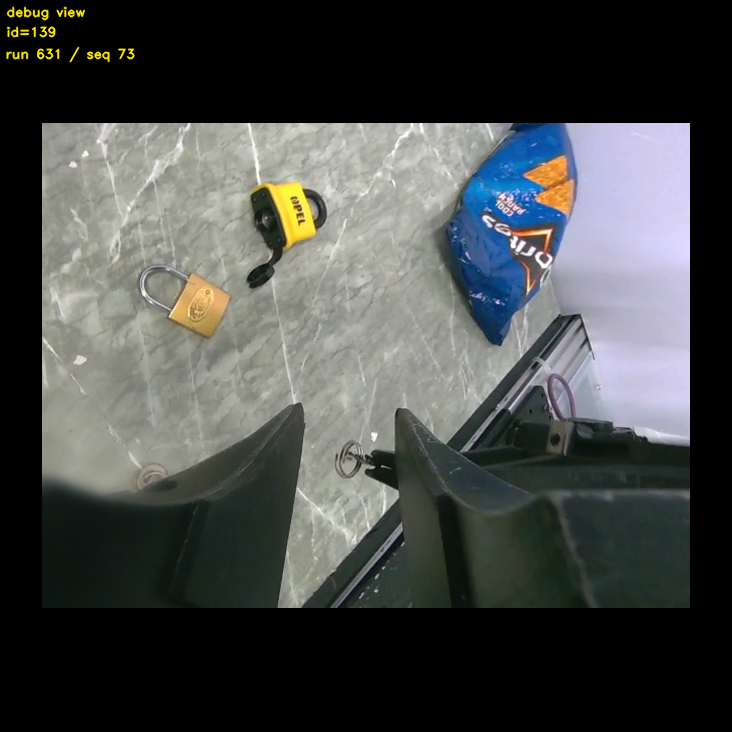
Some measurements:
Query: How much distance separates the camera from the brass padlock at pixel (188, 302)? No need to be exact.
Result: 273 millimeters
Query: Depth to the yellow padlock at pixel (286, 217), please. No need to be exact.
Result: 303 millimeters
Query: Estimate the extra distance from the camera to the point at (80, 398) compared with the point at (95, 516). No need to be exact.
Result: 201 millimeters
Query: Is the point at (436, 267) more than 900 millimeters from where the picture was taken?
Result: Nope
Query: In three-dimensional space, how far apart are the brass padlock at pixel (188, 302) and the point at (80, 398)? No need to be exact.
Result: 90 millimeters
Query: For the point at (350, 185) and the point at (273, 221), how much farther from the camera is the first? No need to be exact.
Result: 77 millimeters
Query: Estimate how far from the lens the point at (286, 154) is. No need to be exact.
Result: 336 millimeters
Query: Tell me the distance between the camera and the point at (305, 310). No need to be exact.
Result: 343 millimeters
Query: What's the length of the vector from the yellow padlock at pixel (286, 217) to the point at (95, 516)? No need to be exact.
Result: 295 millimeters
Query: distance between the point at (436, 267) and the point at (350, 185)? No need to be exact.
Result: 135 millimeters
